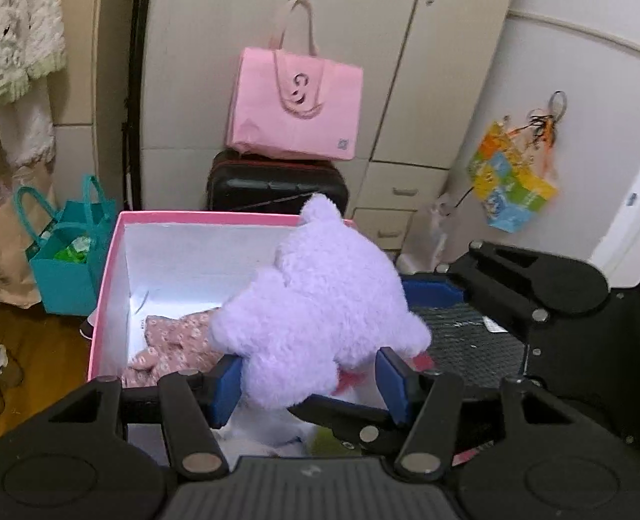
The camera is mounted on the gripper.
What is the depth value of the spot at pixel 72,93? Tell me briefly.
The estimated depth of the spot at pixel 72,93 from the camera is 82.8 cm.

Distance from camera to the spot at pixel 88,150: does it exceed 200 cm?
no

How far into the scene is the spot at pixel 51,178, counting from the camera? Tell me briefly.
Along the camera's viewing axis, the spot at pixel 51,178 is 95.7 cm out.

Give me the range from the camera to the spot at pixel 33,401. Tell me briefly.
Relative to the camera, the spot at pixel 33,401 sits at a depth of 75.9 cm.

